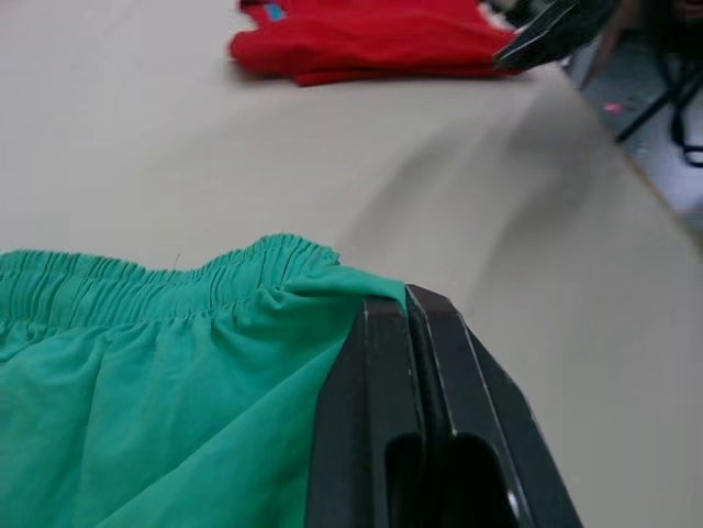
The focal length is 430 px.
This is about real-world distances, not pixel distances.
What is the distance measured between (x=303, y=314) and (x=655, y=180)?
261mm

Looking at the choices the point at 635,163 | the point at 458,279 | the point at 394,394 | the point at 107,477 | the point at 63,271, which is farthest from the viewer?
the point at 635,163

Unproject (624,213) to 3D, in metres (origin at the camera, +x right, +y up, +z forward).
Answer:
(0.151, 0.027, 0.237)

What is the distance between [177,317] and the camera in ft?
0.403

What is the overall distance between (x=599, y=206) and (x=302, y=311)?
0.209 m

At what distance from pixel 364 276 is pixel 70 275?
10.4 centimetres

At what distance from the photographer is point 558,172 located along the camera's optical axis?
0.863 ft

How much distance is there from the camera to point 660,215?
238 millimetres

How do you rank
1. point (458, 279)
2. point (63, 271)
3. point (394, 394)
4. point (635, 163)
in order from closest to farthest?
1. point (394, 394)
2. point (63, 271)
3. point (458, 279)
4. point (635, 163)

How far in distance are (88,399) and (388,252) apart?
139 mm

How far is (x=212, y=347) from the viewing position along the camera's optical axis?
0.111 meters

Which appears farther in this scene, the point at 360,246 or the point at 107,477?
the point at 360,246

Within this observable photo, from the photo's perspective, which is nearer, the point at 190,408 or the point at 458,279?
the point at 190,408

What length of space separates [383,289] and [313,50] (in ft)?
0.938

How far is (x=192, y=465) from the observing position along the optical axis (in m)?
0.083

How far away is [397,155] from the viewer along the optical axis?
0.275 m

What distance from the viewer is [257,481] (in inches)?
3.19

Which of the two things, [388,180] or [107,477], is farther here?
[388,180]

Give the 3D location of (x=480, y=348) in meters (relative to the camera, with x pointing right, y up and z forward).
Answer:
(0.021, -0.014, 0.070)

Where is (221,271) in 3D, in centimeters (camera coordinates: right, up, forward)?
(-4.1, -0.3, 13.5)

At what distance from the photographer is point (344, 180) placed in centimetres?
25.6

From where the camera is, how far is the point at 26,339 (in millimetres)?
121

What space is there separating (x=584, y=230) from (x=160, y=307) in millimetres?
206
